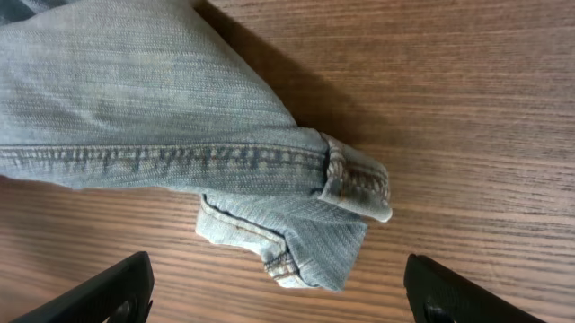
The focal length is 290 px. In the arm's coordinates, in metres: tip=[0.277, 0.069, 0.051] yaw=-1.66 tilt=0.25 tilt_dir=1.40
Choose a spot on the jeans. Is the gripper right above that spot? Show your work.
Jeans: pixel (138, 108)
Going straight down, the gripper lands at: (302, 217)
Gap right in the picture: about -0.069 m
Gap up in the picture: about 0.042 m
Picture right, in the arm's axes = (cos(yaw), sin(yaw)) = (cos(-1.66), sin(-1.66)) = (-0.089, -0.996)
Picture up, in the arm's axes = (-sin(yaw), cos(yaw)) = (0.996, -0.089)
Move = gap right * picture right + gap up * picture up = -0.069 * (-0.089, -0.996) + 0.042 * (0.996, -0.089) = (0.048, 0.065) m
Goal = tip + move = (0.277, 0.069) + (0.048, 0.065) = (0.325, 0.134) m
Length of the move = sqrt(0.048^2 + 0.065^2) = 0.081 m
Lined up (within 0.02 m)? 0.081 >= 0.02, so no
